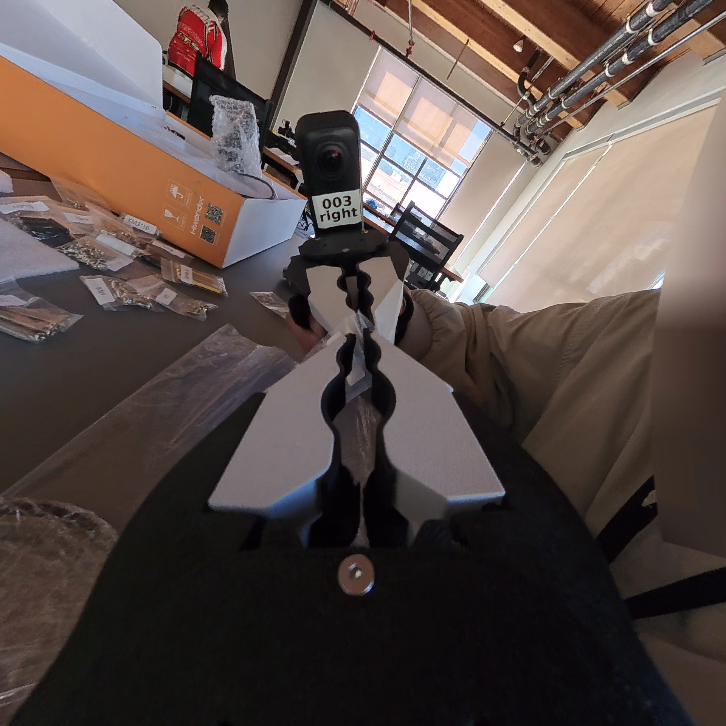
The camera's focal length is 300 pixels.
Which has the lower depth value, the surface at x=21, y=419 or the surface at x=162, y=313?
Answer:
The surface at x=21, y=419 is closest.
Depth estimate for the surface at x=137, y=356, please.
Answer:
Approximately 20.6 centimeters.
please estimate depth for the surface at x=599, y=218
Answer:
The camera is 294.7 centimeters from the surface at x=599, y=218.
